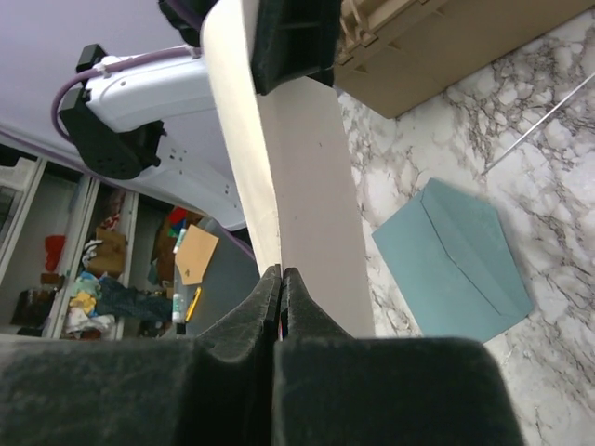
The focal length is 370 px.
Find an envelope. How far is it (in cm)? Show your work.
Pixel: (442, 246)
Opposite edges: (401, 290), (503, 236)
Apparent size = √((503 − 401)² + (290 − 236)²) = 115 px
Real size ≈ 14.8 cm
Distance from the camera = focal length × real size ÷ apparent size = 370 × 14.8 ÷ 115 = 47.6 cm
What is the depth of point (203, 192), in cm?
54.0
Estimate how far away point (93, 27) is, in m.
0.63
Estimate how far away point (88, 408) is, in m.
0.03
